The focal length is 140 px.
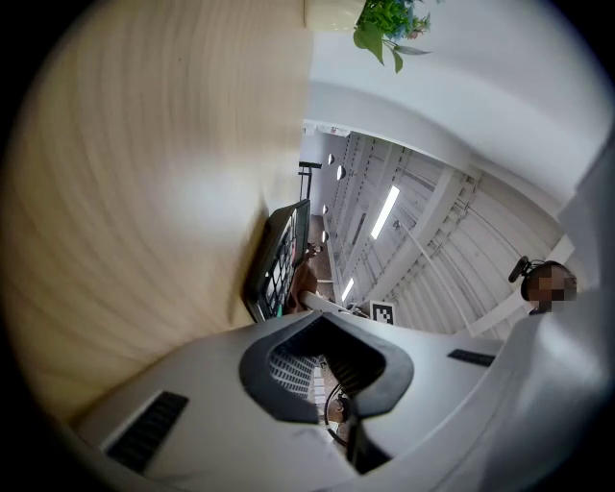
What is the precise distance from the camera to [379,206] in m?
3.696

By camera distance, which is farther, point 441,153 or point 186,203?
point 441,153

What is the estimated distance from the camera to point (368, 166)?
4320mm

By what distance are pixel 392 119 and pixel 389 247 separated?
115.63 inches

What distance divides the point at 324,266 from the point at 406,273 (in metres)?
2.861

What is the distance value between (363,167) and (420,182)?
242.7cm

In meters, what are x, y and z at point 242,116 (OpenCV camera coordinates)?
(-0.043, -0.070, 0.061)

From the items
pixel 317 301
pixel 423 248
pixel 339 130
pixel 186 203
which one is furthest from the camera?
pixel 423 248

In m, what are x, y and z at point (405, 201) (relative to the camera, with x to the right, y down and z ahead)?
(1.889, -0.870, 2.786)

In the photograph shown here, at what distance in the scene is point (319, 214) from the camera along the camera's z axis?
17.997 ft

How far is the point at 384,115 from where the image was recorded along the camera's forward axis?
2.824 ft

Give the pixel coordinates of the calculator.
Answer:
(280, 257)

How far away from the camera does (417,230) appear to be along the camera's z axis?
6.781ft

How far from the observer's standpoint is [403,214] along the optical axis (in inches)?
113.55

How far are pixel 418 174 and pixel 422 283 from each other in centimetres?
211.4

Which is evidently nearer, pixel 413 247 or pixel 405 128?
pixel 405 128

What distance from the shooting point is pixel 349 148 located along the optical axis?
4.499 m

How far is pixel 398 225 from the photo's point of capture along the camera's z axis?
2.331 metres
